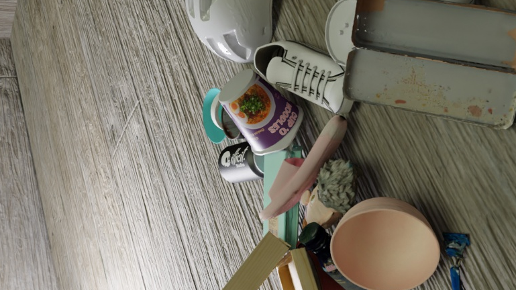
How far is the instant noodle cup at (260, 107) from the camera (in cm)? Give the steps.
Edges: (221, 89), (290, 145)
Physical size across the line of sight ≈ 16.1 cm
Size in pixels = √((290 - 221)² + (145 - 89)²) = 89 px
Focal length ≈ 620 px
Depth = focal length · physical size / size in pixels = 620 · 16.1 / 89 = 112.2 cm
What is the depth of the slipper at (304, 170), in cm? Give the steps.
Edges: (345, 118), (265, 220)
Physical size across the line of sight ≈ 21.8 cm
Size in pixels = √((345 - 265)² + (220 - 118)²) = 130 px
Depth = focal length · physical size / size in pixels = 620 · 21.8 / 130 = 104.0 cm
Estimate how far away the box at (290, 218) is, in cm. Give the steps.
Edges: (292, 145), (287, 244)
Physical size across the line of sight ≈ 18.1 cm
Size in pixels = √((292 - 287)² + (244 - 145)²) = 99 px
Depth = focal length · physical size / size in pixels = 620 · 18.1 / 99 = 113.4 cm
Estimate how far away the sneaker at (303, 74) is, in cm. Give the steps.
Edges: (253, 58), (353, 101)
Physical size across the line of sight ≈ 19.0 cm
Size in pixels = √((353 - 253)² + (101 - 58)²) = 109 px
Depth = focal length · physical size / size in pixels = 620 · 19.0 / 109 = 108.1 cm
